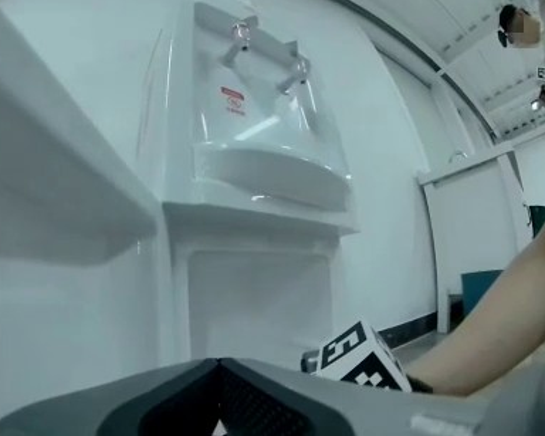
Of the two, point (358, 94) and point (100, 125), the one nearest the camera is point (100, 125).
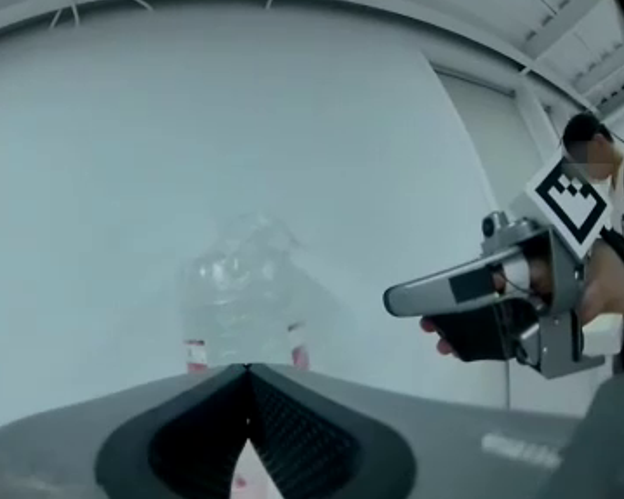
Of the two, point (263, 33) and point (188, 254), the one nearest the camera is point (188, 254).
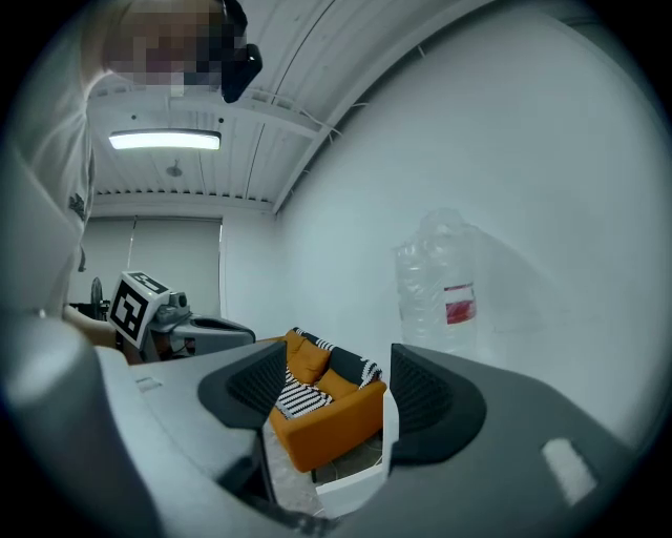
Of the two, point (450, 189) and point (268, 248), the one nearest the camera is point (450, 189).
